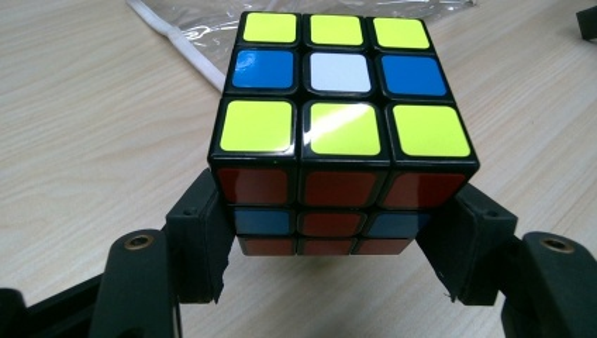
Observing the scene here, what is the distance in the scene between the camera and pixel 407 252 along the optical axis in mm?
143

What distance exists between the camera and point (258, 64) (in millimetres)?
76

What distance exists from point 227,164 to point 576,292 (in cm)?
6.4

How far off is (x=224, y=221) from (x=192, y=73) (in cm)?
17.2

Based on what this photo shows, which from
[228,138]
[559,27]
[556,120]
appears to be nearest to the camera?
[228,138]

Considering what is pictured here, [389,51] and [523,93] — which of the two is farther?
[523,93]

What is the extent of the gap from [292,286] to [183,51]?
182mm

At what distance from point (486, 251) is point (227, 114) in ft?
0.212

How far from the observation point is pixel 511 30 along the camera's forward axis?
0.260 m

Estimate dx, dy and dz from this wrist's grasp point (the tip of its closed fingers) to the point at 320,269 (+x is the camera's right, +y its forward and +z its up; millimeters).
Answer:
(0, 25, -38)

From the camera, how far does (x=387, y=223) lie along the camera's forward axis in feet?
0.269

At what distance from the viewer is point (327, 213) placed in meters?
0.077

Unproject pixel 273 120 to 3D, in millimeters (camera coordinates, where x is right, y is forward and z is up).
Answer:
(-5, 67, 11)

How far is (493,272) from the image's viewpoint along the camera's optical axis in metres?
0.069

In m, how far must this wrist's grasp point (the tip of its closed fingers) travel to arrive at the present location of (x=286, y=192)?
0.045

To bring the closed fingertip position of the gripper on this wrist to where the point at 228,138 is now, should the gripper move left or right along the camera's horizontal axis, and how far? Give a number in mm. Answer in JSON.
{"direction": "left", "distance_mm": 24}

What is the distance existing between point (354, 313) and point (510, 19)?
0.958 ft

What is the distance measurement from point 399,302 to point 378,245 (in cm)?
5.3

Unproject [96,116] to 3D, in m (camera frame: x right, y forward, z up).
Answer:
(-0.129, 0.194, 0.034)

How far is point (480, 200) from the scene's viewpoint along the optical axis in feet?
0.238

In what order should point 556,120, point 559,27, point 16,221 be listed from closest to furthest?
point 16,221, point 556,120, point 559,27

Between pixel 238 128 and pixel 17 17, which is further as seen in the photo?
pixel 17 17

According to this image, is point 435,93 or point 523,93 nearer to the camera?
point 435,93

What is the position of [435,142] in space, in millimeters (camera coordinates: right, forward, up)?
(29, 65, 6)

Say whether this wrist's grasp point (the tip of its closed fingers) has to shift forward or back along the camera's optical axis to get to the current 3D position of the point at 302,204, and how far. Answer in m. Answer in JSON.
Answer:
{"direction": "back", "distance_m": 0.039}

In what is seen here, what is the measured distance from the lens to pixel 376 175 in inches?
2.53

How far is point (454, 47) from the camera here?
243 mm
